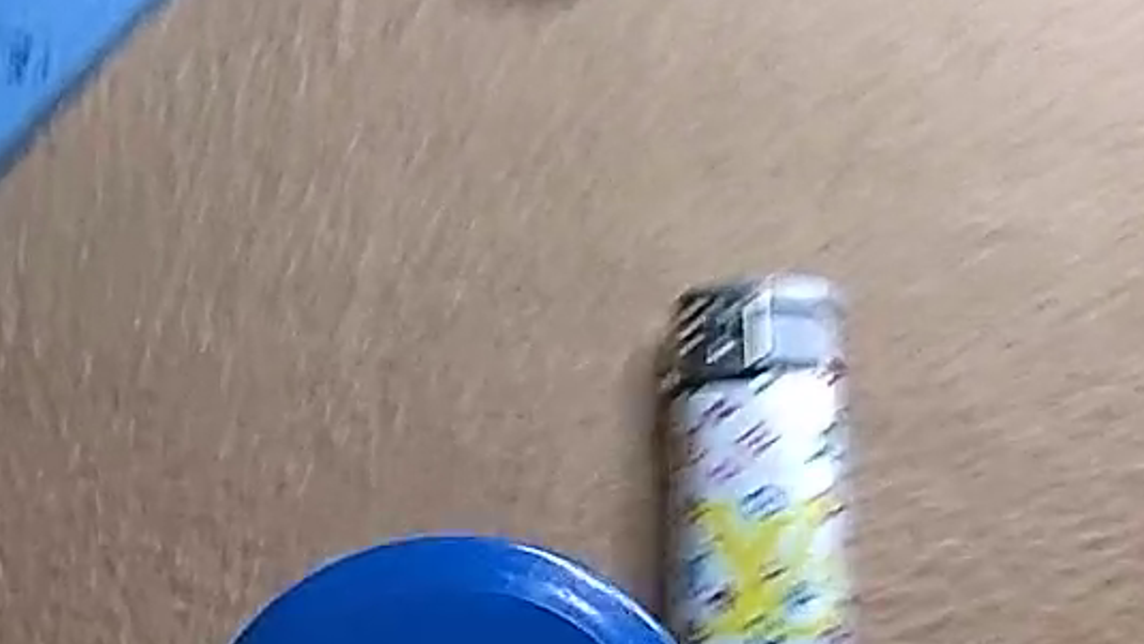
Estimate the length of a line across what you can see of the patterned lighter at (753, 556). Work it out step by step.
Actual size ≈ 2.4 cm
Edges: (663, 559), (849, 553)
Size in the image = √((849 − 663)² + (559 − 553)²) = 186 px
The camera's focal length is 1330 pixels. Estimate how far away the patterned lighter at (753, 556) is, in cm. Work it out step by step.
Distance from the camera = focal length × actual size ÷ size in the image = 1330 × 2.4 ÷ 186 = 17.2 cm
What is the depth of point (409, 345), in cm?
19.6
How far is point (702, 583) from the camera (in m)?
0.166
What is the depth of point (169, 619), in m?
0.182
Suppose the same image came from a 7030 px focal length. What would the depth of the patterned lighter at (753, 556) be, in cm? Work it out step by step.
Distance from the camera = focal length × actual size ÷ size in the image = 7030 × 2.4 ÷ 186 = 90.7 cm
